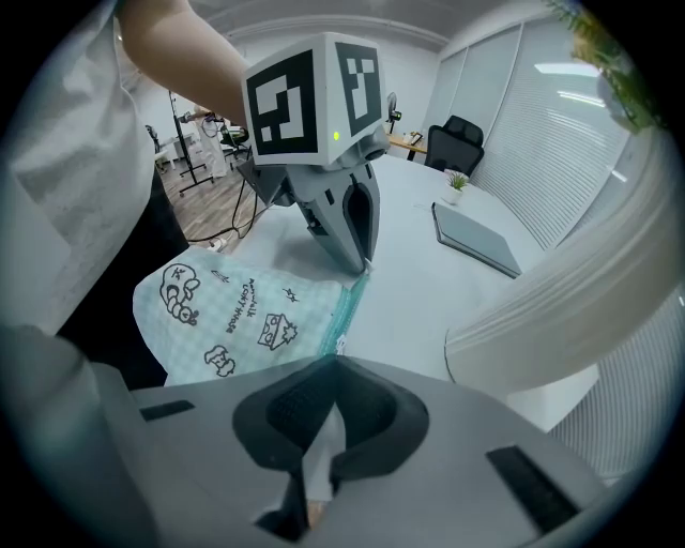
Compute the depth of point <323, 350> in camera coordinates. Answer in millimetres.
Close to 112 mm.
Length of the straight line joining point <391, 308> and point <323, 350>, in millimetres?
Approximately 89 mm.
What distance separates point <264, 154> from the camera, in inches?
Estimated at 3.3 in.
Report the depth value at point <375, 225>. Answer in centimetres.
17.0 cm from the camera.
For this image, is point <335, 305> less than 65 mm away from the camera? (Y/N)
N
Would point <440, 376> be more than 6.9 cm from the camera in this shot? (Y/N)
Y
